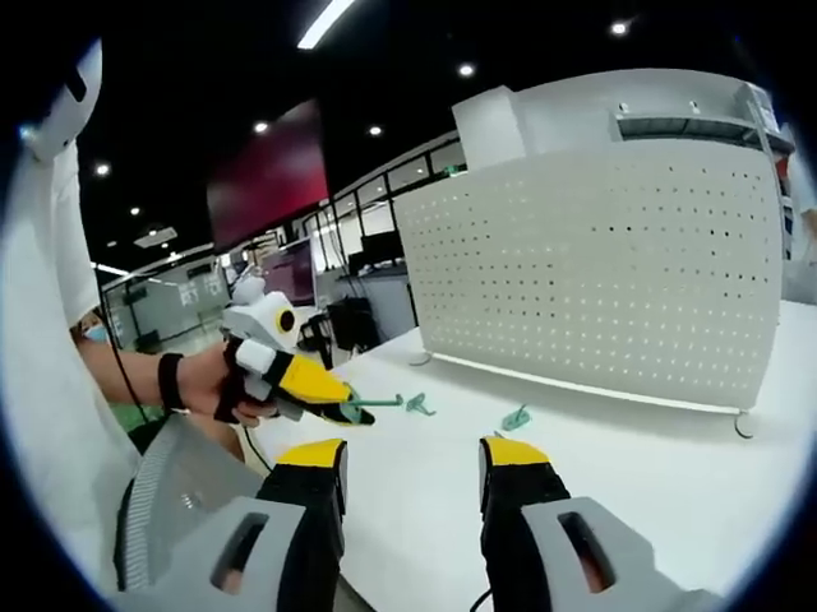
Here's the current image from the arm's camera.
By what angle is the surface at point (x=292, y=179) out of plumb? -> 0°
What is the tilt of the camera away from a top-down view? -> 76°
